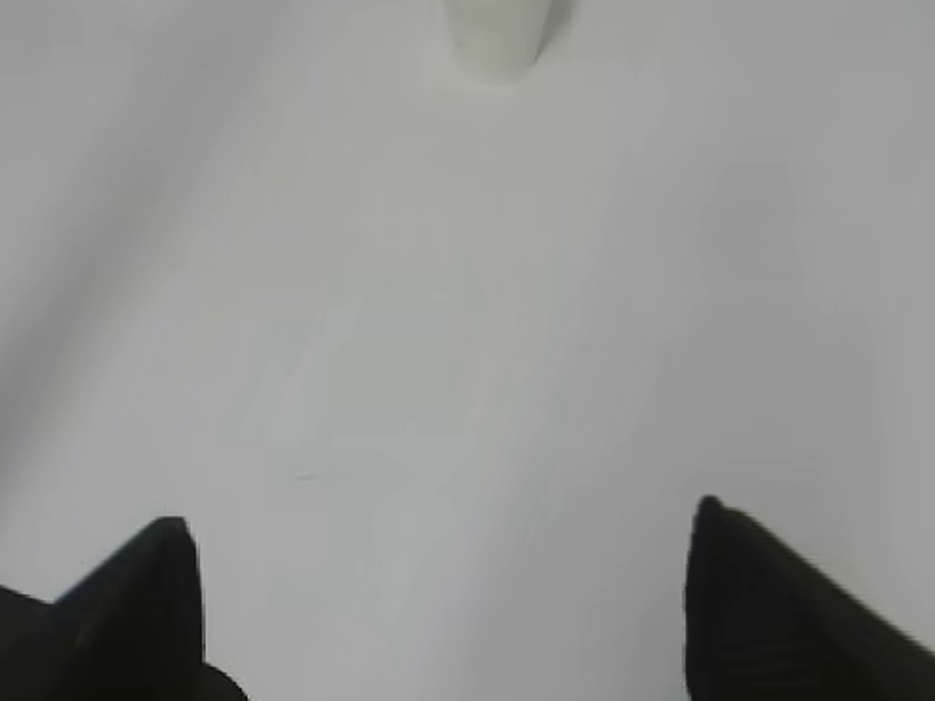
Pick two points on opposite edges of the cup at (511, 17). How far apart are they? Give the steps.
Actual size: about 5.9 cm
Endpoints: (446, 17), (547, 17)
Size in pixels = 547 - 446 = 101 px
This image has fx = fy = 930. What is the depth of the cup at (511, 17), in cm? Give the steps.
Distance from the camera = focal length * actual size / size in pixels = 930 * 5.9 / 101 = 54.3 cm
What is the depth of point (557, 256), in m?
0.530
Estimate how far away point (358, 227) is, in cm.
53.9
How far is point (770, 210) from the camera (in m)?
0.543
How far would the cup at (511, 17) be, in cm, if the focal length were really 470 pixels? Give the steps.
Distance from the camera = focal length * actual size / size in pixels = 470 * 5.9 / 101 = 27.5 cm
